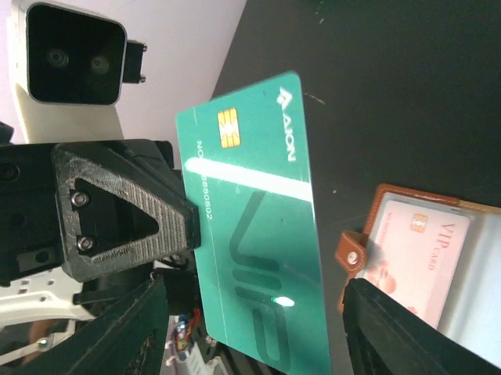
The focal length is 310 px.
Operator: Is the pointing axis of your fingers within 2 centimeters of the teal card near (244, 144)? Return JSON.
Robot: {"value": false}
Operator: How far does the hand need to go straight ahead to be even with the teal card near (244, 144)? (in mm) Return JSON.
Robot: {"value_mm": 14}
